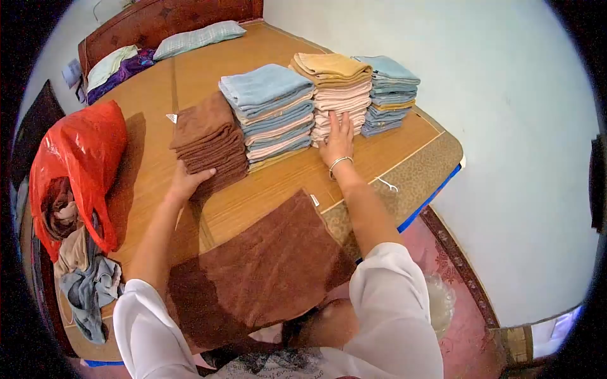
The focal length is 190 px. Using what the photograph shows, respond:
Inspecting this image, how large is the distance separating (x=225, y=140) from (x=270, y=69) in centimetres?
22.5

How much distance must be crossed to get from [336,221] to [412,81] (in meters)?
0.441

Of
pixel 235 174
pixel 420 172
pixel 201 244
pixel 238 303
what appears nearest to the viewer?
pixel 238 303

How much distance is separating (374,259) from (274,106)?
0.334 m

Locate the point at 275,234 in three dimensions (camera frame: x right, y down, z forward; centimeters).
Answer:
(-6.6, 10.2, 38.1)

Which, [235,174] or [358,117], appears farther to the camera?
[358,117]

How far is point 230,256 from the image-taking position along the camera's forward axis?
0.345 m

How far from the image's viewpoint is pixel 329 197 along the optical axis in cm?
43.6

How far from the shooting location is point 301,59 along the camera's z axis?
0.411m

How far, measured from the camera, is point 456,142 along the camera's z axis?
0.589 metres

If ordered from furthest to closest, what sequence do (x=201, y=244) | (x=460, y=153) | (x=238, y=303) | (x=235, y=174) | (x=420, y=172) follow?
(x=460, y=153), (x=420, y=172), (x=235, y=174), (x=201, y=244), (x=238, y=303)

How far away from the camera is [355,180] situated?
36.6 centimetres

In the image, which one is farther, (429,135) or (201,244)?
(429,135)

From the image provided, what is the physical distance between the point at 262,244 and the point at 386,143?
17.50 inches

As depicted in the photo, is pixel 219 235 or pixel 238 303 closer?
pixel 238 303

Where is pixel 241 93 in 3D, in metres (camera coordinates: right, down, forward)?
(-0.137, -0.184, 0.350)

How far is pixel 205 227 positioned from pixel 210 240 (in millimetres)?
34

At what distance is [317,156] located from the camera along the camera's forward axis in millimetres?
492

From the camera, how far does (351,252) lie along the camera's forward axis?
387 millimetres

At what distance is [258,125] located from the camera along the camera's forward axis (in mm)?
375

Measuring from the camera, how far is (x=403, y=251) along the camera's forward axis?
26.8cm

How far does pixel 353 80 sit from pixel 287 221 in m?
0.357

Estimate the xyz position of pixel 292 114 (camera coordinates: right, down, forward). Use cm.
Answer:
(-3.4, -15.0, 39.9)
